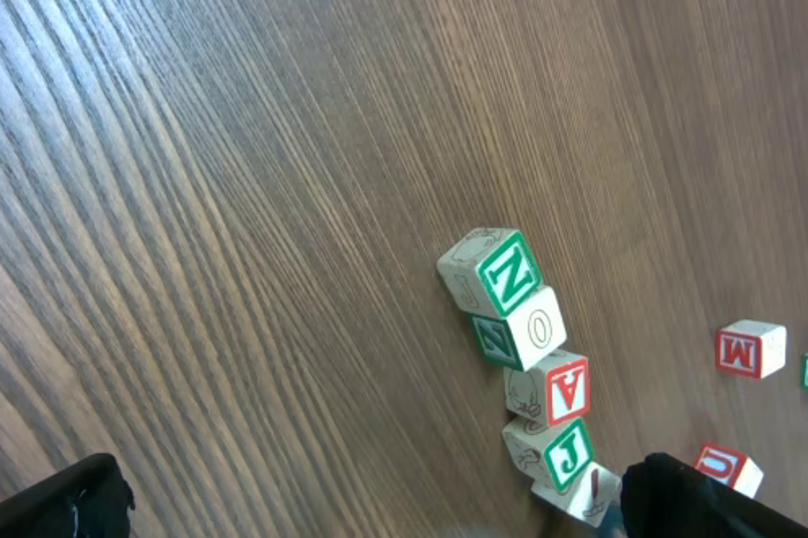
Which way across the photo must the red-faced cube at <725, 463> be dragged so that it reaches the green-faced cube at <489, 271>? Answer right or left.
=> left
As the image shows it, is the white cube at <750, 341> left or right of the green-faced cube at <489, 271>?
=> right
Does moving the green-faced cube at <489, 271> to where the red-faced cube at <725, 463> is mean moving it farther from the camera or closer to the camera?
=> farther
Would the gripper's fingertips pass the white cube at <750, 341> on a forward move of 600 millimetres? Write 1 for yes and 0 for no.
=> 1
